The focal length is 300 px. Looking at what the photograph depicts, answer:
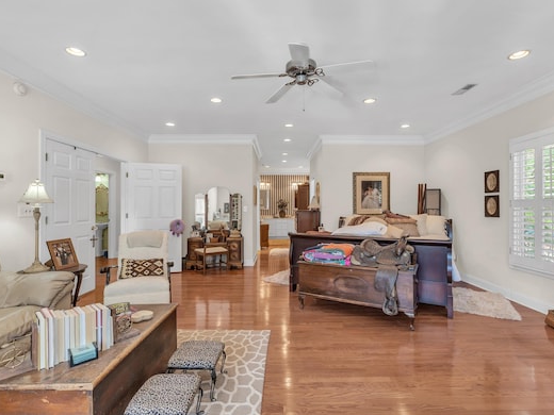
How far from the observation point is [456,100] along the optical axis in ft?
14.0

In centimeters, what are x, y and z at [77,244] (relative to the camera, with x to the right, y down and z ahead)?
(-286, 53, 425)

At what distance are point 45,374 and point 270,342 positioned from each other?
1.88 meters

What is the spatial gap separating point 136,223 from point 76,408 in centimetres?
484

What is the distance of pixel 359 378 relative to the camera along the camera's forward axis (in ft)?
7.46

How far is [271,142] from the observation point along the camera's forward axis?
6.94 meters

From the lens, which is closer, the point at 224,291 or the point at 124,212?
the point at 224,291

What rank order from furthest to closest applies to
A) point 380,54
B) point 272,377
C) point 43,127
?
point 43,127, point 380,54, point 272,377

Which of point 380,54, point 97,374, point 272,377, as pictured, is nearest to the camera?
point 97,374

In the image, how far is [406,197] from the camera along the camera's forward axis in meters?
6.35

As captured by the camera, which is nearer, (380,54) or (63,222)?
(380,54)

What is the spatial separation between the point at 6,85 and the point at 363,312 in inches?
186

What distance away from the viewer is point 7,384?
1346 millimetres

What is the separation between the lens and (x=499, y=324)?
3300 mm

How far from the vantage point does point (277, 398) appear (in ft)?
6.75

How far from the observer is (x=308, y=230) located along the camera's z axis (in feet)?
20.7

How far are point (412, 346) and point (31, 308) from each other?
3.37 meters

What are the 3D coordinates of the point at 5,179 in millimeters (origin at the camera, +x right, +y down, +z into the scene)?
(-2841, -296, 3118)

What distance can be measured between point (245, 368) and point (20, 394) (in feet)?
4.86

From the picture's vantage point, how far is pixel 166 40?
275 centimetres

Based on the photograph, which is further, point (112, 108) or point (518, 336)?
point (112, 108)

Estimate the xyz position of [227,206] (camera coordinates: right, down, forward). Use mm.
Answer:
(-1065, -12, 6376)

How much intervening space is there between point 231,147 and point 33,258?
3.91 meters
